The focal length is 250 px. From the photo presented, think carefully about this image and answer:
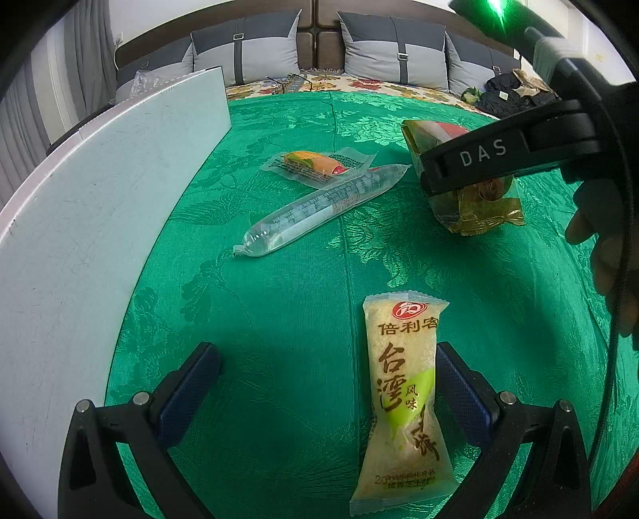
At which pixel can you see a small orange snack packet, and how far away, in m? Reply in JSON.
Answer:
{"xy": [315, 163], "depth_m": 0.178}

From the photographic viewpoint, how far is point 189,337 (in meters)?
0.12

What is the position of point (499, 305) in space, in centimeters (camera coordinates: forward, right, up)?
(12.5, 11.1, -1.9)

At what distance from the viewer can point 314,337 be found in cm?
11.8

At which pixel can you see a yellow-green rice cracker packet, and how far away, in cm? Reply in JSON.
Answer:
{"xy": [403, 399], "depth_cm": 8.2}

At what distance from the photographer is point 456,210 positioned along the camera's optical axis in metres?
0.14

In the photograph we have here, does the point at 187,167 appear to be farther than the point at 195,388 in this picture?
Yes

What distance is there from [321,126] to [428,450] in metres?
0.33

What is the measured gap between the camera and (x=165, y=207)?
168 mm

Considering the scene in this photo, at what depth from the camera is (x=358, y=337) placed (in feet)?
0.39

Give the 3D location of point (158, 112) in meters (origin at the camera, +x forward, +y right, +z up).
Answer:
(0.129, -0.129, 0.128)

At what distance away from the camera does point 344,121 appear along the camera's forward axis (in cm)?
29.3

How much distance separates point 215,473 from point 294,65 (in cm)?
133.5

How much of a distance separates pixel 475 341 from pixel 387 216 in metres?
0.10

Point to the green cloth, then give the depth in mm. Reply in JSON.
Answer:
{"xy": [279, 319], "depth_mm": 124}

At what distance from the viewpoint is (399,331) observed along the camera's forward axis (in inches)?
3.99

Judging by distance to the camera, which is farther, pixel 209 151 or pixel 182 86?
pixel 209 151

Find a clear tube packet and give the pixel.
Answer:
(319, 207)

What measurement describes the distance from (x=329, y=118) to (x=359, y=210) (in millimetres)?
215

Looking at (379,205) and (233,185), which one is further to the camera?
(233,185)

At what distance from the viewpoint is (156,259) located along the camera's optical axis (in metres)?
0.15
